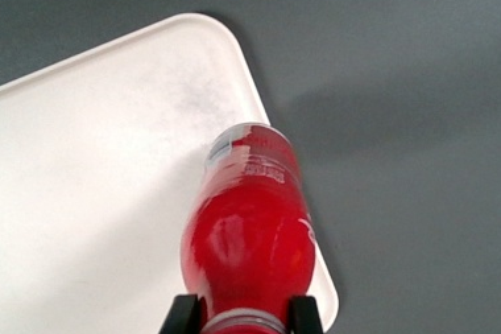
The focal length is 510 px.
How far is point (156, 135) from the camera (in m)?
0.360
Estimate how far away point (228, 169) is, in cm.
21.4
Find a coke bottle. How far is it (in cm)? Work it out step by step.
Position in the image: (248, 238)
Endpoints: (186, 286), (307, 286)
Size in pixels = 307 - 186 = 121 px
True size ≈ 4.0 cm
Depth = focal length * true size / size in pixels = 510 * 4.0 / 121 = 16.9 cm
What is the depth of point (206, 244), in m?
0.170
